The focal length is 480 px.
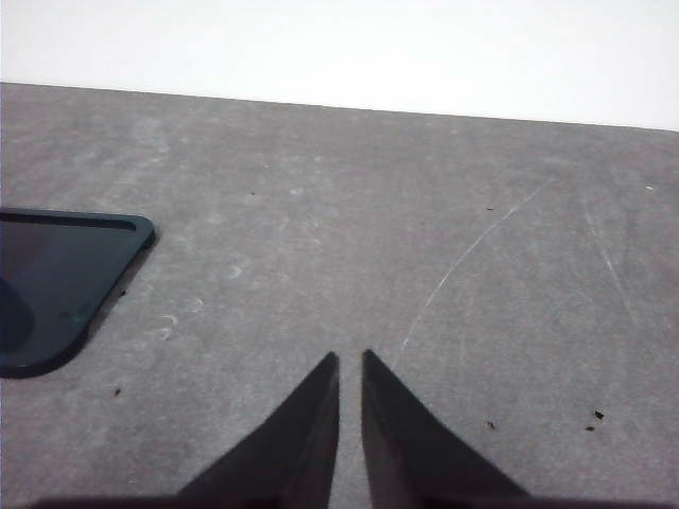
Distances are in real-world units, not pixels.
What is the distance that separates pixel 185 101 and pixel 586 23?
1.814ft

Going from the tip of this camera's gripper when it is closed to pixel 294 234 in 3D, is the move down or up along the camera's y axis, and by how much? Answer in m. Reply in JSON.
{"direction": "up", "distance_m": 0.045}

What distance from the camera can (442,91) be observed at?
69.0 cm

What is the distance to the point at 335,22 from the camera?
64.5 centimetres

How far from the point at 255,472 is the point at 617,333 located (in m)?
0.318

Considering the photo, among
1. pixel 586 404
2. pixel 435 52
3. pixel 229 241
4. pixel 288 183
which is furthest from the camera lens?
pixel 435 52

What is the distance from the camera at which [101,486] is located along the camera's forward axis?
0.210 metres

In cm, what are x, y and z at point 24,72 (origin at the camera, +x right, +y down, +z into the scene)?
(-46.2, -25.8, 68.4)

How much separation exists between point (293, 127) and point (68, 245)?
33.4cm

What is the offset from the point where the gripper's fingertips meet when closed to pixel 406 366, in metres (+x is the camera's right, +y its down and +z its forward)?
(0.034, 0.037, 0.159)

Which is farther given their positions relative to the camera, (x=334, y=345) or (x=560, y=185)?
(x=560, y=185)

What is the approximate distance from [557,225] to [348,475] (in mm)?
322

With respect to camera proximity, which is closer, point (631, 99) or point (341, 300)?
point (341, 300)

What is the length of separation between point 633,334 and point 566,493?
0.146 m

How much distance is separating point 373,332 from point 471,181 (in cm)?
27.1

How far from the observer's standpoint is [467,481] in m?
0.069

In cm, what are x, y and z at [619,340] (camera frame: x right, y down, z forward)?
(17.8, 5.8, 31.6)

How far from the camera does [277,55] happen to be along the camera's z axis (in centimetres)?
66.8

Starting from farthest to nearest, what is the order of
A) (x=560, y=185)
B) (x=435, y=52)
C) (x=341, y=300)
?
(x=435, y=52) → (x=560, y=185) → (x=341, y=300)

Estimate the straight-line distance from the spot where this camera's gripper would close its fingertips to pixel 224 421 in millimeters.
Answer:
146

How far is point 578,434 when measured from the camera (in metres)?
0.252

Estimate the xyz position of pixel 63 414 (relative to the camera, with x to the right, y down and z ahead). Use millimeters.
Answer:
(-142, 80, 239)

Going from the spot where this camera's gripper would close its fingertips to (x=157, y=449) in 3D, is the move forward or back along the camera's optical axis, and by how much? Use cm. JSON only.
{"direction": "forward", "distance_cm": 10.4}

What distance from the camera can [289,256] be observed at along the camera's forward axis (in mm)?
370

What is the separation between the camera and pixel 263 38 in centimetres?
65.7

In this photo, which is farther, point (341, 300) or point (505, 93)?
point (505, 93)

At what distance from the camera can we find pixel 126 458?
22.2 centimetres
